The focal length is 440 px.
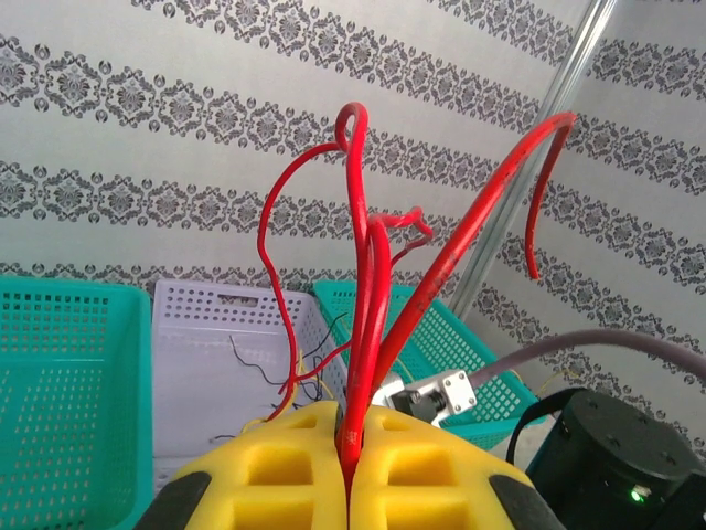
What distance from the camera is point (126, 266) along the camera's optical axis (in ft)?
2.052

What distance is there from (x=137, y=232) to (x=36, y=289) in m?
0.141

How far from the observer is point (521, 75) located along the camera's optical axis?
0.812 m

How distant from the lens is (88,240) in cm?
58.1

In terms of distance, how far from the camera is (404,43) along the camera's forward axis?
666 millimetres

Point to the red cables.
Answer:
[359, 309]

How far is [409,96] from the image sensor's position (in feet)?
2.359

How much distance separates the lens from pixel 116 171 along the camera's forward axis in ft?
1.825

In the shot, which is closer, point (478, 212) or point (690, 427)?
point (478, 212)

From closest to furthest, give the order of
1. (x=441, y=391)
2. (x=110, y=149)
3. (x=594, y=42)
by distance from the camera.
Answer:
1. (x=441, y=391)
2. (x=110, y=149)
3. (x=594, y=42)

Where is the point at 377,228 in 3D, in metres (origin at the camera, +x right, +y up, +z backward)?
(0.006, 0.007, -0.075)

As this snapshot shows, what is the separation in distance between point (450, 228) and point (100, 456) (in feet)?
2.417

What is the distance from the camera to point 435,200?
34.15 inches

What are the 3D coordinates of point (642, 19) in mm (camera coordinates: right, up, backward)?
(523, 439, -757)

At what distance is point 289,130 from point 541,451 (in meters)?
0.546

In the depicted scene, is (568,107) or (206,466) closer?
(206,466)

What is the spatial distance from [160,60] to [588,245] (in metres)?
0.782

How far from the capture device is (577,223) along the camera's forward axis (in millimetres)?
844
